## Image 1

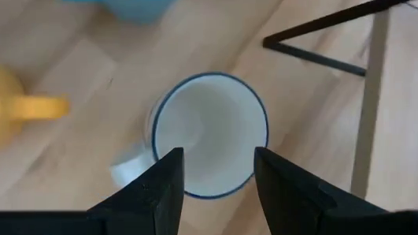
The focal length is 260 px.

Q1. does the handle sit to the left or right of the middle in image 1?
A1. left

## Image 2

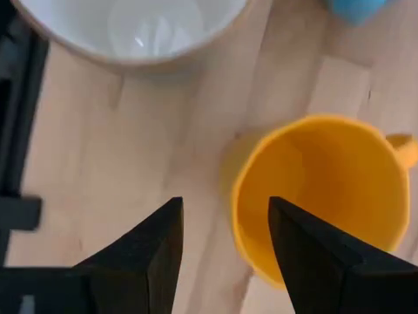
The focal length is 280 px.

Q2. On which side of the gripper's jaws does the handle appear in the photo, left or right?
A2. right

